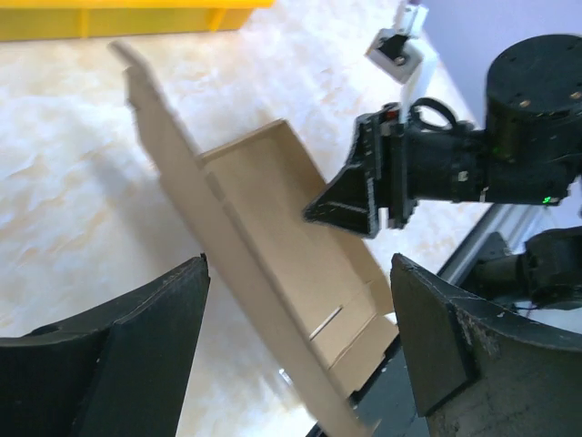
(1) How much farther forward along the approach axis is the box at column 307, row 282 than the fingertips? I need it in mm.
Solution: 100 millimeters.
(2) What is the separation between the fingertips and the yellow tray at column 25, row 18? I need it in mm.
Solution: 276 millimeters.
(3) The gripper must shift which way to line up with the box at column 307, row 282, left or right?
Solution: Right.
